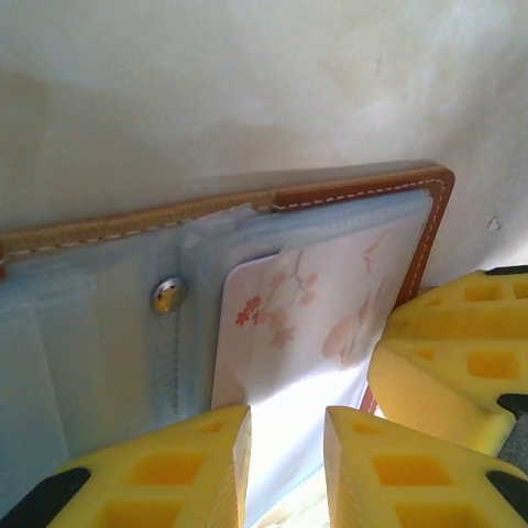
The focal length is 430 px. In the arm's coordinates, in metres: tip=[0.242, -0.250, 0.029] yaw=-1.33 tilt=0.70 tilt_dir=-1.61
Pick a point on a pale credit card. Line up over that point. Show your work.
Pale credit card: at (301, 308)
Going straight down, the gripper lands at: (262, 398)
Gap right in the image: about 0.011 m
Gap up in the image: about 0.021 m
Image right, in the arm's axes = (cos(yaw), sin(yaw)) = (cos(-1.33), sin(-1.33)) = (0.238, -0.971)
Image up, in the arm's axes = (-sin(yaw), cos(yaw)) = (0.971, 0.238)
Move = gap right * image right + gap up * image up = 0.011 * (0.238, -0.971) + 0.021 * (0.971, 0.238) = (0.023, -0.006) m
Target = tip + move = (0.242, -0.250) + (0.023, -0.006) = (0.265, -0.256) m
Distance to move = sqrt(0.023^2 + (-0.006)^2) = 0.024 m
Lined up already (within 0.02 m)? 0.024 >= 0.02, so no
